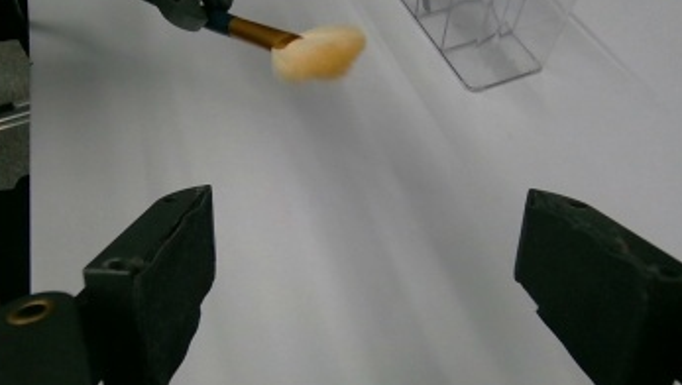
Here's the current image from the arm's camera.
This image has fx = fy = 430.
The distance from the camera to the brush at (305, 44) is 11.2 cm.
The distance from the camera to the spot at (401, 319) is 21.8 cm.
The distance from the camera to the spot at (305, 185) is 25.8 cm.
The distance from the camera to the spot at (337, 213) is 24.8 cm.
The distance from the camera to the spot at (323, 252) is 23.7 cm.
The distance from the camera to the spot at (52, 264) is 23.9 cm.
